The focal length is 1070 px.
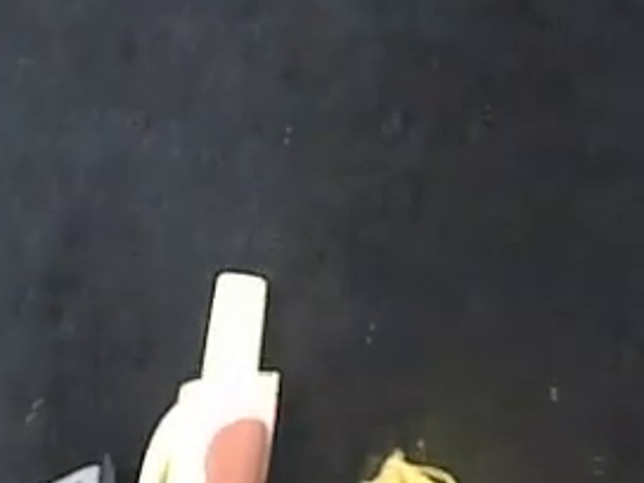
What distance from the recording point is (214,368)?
0.424 feet

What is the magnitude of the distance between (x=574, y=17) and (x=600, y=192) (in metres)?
0.02

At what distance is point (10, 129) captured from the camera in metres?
0.13

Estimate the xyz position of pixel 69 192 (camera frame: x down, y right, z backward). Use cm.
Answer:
(-0.6, -3.1, -13.0)

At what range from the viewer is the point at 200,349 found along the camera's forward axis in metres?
0.13

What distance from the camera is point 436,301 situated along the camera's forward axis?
137mm

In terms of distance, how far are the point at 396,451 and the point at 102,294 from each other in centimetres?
4.1

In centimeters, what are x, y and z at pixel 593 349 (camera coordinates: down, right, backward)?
(1.4, 3.3, -14.0)

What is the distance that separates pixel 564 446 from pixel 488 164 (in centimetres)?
3.6

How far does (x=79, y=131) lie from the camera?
13.0cm

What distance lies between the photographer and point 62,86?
12.9cm

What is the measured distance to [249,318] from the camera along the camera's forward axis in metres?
0.13

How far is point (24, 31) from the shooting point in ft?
0.42

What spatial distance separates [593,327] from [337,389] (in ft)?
0.11

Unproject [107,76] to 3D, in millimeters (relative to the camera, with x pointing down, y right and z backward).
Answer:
(-20, -26, -130)

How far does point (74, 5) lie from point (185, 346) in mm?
44

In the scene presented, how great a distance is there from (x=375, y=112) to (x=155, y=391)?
44mm

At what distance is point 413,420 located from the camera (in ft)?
0.45
